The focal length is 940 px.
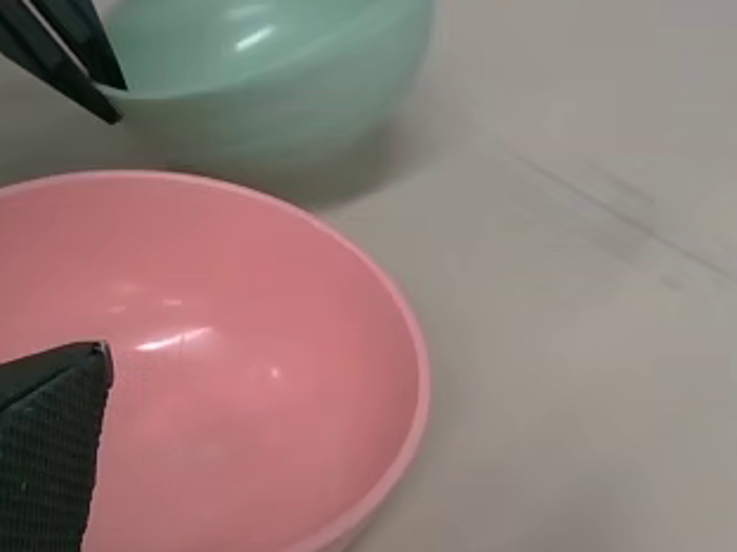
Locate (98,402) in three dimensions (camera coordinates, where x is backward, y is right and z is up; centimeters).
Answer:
(-9.8, -2.9, -1.3)

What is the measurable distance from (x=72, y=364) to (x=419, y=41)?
264mm

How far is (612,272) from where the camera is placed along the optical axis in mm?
364

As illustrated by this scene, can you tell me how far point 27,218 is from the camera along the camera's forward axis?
0.257 meters

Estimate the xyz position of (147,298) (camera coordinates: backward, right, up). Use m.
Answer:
(-0.275, -0.066, -0.007)

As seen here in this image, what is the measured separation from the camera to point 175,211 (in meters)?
0.273

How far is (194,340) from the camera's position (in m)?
0.275

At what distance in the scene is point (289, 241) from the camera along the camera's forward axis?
0.280 m

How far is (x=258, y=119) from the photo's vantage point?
1.017ft

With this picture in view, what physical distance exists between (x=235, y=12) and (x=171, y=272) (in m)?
0.155

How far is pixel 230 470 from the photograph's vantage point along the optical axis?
252 millimetres

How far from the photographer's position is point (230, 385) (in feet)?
0.892

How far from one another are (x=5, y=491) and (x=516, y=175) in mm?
349

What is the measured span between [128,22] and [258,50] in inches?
2.18

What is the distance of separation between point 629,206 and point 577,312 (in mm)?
87

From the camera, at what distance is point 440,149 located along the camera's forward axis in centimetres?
40.7

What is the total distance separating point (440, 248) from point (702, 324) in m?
0.101

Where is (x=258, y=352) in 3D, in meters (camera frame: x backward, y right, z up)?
(-0.280, -0.033, -0.023)
